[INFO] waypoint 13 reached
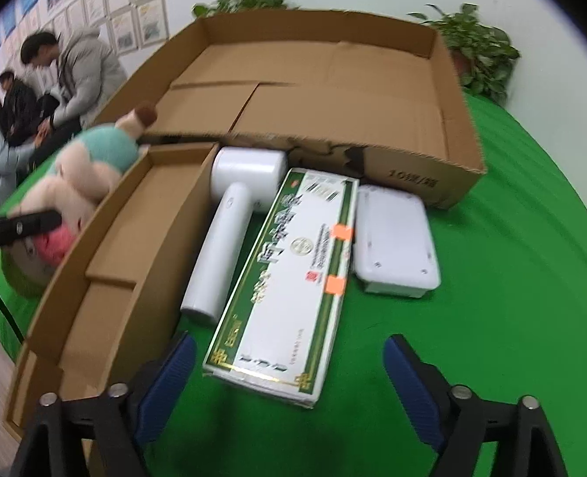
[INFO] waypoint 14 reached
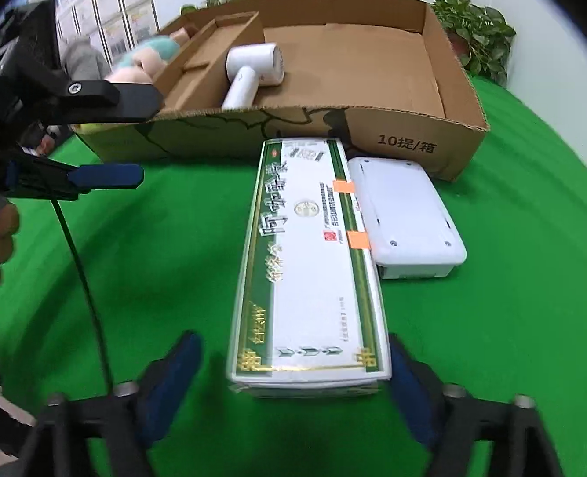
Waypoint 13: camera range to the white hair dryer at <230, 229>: 18.2 cm
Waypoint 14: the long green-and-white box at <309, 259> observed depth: 12.3 cm
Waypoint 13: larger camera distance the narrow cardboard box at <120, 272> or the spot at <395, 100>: The spot at <395, 100>
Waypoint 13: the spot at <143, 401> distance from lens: 5.9 cm
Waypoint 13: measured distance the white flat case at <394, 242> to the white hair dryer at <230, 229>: 11.7 cm
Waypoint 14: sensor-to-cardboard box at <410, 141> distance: 17.0 cm
